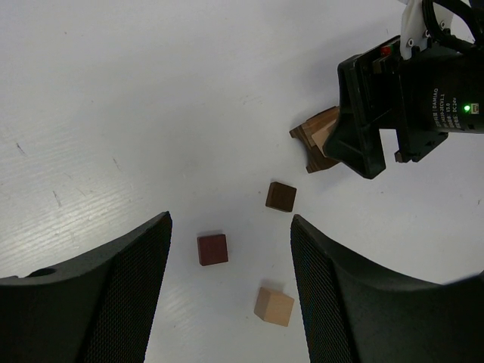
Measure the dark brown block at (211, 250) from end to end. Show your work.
True size ≈ 3.0 cm
Opposite edges: (198, 252), (226, 248)
Size in pixels = sqrt((226 - 198)^2 + (252 - 248)^2) = 28 px
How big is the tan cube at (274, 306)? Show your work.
True size ≈ 3.9 cm
Opposite edges: (256, 302), (291, 311)
Size in pixels = sqrt((291 - 256)^2 + (311 - 302)^2) = 36 px
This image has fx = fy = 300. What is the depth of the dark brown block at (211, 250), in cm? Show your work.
Distance = focal length * true size / size in pixels = 300 * 3.0 / 28 = 32.1 cm
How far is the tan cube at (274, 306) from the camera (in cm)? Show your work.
Distance = focal length * true size / size in pixels = 300 * 3.9 / 36 = 32.5 cm
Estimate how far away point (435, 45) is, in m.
0.214
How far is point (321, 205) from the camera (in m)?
0.377
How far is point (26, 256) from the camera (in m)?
0.272
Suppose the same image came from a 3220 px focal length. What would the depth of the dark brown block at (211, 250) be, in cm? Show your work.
Distance = focal length * true size / size in pixels = 3220 * 3.0 / 28 = 345.0 cm
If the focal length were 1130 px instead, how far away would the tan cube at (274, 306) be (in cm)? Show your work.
Distance = focal length * true size / size in pixels = 1130 * 3.9 / 36 = 122.4 cm
